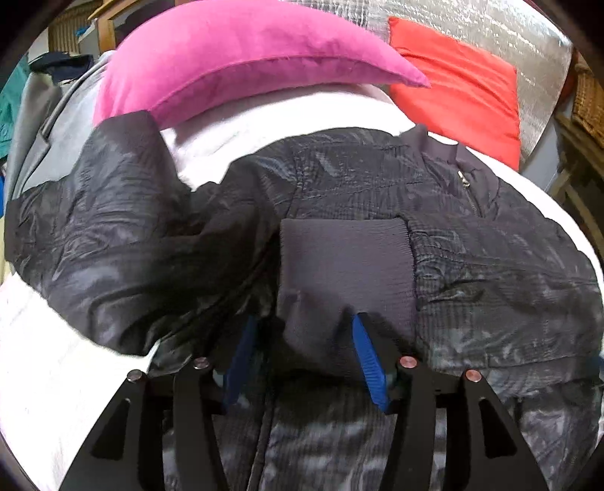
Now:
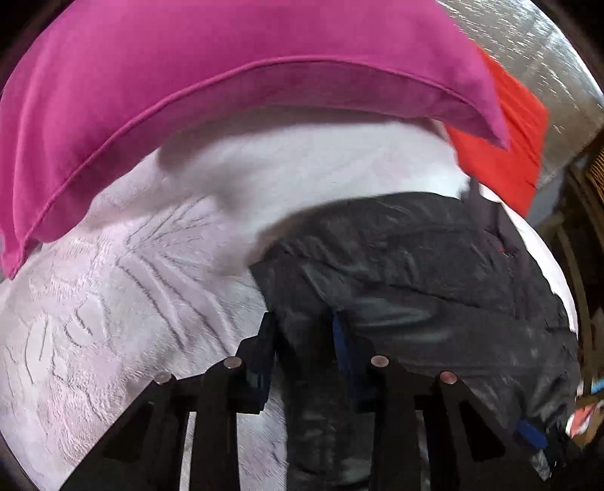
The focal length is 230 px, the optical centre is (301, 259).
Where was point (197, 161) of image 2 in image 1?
[185, 151]
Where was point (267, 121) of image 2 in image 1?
[223, 119]
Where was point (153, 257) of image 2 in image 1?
hidden
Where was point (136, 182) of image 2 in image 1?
hidden
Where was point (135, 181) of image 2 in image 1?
hidden
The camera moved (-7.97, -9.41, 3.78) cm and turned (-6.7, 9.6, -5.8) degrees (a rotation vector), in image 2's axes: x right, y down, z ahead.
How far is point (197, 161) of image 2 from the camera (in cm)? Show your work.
Same point in image 1: (185, 151)
Lens distortion: too large to triangulate
Depth ~ 14.5 cm
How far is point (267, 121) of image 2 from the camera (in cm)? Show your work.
Same point in image 1: (223, 119)
Lens distortion: too large to triangulate
Depth ~ 14.0 cm
